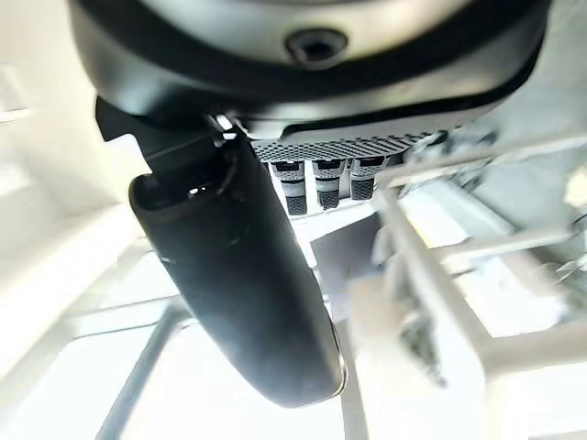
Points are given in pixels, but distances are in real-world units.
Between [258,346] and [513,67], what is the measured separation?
0.289 feet

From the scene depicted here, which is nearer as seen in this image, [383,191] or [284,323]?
[284,323]

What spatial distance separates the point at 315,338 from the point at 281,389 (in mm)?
22

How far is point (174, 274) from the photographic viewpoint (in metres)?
0.073

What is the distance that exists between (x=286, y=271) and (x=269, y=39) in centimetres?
5.4

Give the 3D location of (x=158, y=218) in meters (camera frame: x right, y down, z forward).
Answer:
(-0.031, -0.002, 0.065)

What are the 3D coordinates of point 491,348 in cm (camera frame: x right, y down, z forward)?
(27.1, 16.3, 37.7)

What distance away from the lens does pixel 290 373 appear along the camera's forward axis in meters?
0.091

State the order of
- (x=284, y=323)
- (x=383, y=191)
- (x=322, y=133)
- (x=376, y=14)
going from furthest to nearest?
1. (x=383, y=191)
2. (x=284, y=323)
3. (x=322, y=133)
4. (x=376, y=14)

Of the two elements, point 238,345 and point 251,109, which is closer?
point 251,109

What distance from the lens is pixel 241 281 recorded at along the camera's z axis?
7.4 centimetres

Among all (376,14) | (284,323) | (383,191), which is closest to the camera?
(376,14)

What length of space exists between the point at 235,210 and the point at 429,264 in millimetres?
544

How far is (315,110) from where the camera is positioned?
5.2cm

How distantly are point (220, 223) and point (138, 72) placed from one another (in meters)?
0.033

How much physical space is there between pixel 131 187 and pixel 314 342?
0.226 ft

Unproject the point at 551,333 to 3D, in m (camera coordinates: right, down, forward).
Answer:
(0.365, 0.146, 0.386)

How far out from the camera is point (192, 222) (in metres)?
0.065

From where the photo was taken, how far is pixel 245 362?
3.45 inches

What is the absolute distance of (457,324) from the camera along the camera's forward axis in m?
0.413

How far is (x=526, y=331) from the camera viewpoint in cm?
40.4

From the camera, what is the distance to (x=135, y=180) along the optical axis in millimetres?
67
